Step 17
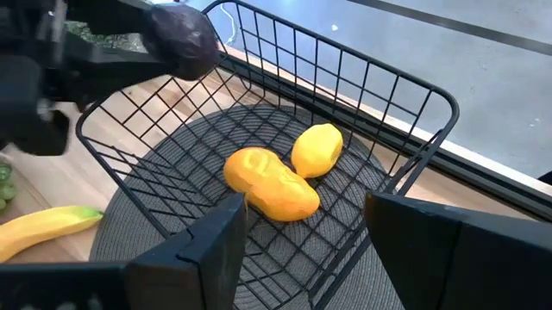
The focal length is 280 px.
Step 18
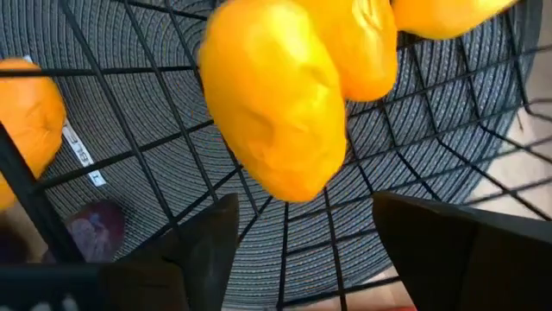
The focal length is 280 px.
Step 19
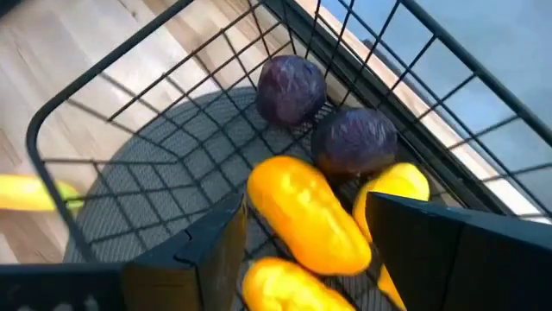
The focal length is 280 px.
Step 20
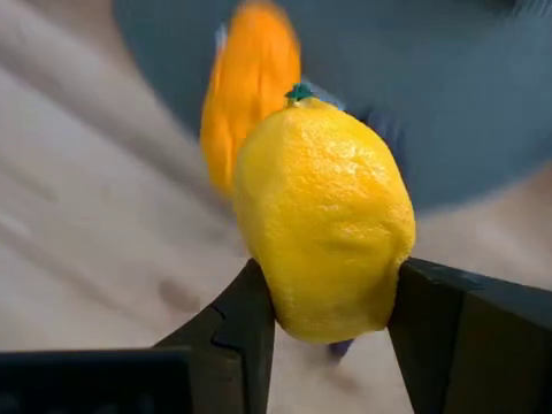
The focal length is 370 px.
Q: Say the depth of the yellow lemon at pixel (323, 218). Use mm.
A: approx. 82 mm
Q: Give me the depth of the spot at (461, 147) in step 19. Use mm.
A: approx. 250 mm
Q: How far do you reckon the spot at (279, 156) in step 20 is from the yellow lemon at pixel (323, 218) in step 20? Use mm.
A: approx. 17 mm
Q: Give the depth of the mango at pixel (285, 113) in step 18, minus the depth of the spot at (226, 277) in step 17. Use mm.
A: 27 mm
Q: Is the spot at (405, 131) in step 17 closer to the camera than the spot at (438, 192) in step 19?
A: no
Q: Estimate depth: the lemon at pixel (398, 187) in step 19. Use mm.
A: approx. 211 mm
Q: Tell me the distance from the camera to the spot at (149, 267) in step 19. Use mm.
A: approx. 42 mm
